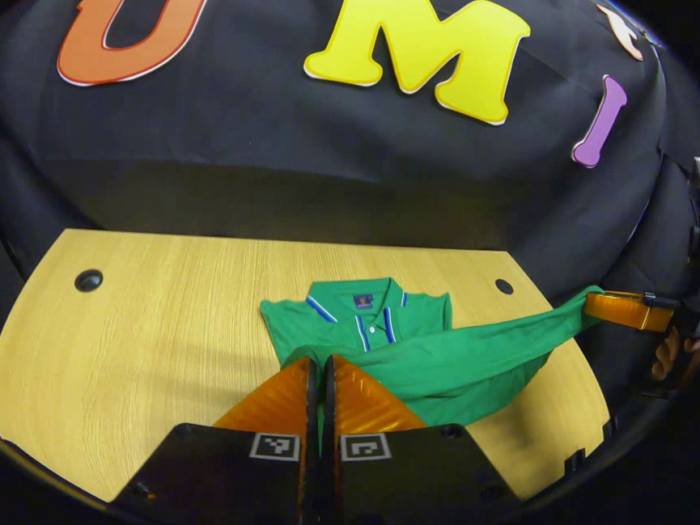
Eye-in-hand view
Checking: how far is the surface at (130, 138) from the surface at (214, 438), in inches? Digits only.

15

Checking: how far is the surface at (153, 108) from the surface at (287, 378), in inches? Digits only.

14

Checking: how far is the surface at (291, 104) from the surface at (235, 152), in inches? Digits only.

4

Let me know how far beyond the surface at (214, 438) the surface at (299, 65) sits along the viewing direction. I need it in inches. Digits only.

6

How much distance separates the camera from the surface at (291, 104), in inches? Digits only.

10

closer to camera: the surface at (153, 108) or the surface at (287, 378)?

surface at (287, 378)

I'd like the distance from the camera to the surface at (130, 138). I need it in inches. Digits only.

8

